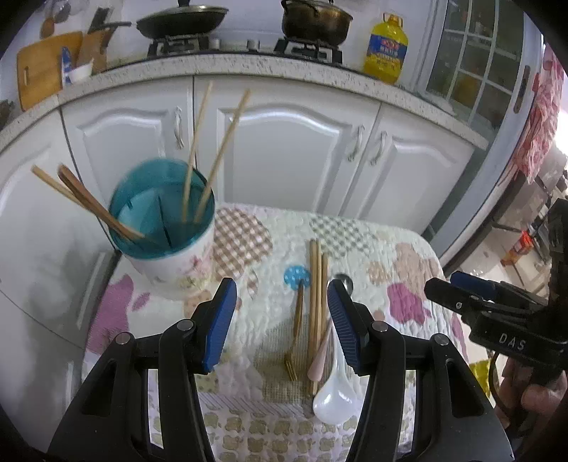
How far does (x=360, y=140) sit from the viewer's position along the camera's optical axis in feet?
1.616

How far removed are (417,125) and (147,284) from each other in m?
0.695

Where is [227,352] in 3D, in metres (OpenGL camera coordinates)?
(-0.062, -0.139, -0.220)

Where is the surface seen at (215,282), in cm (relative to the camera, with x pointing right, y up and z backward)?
(-8.9, -6.8, -28.2)

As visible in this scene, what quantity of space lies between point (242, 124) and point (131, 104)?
0.962 feet

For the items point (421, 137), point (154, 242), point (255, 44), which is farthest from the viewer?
point (421, 137)

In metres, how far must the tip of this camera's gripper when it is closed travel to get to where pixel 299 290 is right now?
0.169

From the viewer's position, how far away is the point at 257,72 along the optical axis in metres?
0.351

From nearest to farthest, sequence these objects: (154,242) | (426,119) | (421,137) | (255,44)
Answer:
(154,242), (255,44), (426,119), (421,137)

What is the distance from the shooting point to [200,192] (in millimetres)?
232

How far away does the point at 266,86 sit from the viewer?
0.395 m

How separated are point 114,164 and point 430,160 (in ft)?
3.149

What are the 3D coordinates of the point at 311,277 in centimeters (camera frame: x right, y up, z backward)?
(4.4, -6.4, -30.7)

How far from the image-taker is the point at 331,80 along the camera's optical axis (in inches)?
14.49

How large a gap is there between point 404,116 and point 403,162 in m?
0.151

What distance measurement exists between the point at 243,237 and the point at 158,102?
38.6 centimetres

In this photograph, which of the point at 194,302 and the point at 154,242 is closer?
the point at 154,242

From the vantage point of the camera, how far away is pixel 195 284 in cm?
24.1

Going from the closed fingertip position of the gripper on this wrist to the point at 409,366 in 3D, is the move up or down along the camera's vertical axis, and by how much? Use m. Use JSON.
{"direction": "down", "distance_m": 0.017}

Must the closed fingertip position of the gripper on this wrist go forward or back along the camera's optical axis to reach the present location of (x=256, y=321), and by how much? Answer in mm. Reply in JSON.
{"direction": "forward", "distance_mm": 123}

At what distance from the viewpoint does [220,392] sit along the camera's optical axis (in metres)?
0.184

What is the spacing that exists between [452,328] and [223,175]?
0.628m

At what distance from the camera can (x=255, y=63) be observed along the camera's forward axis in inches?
13.20

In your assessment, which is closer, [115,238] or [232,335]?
[115,238]

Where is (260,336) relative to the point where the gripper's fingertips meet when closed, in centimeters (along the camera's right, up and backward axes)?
(-2.5, -9.0, -11.0)

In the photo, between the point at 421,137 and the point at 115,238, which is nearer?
the point at 115,238

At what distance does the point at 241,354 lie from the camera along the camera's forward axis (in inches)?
8.73
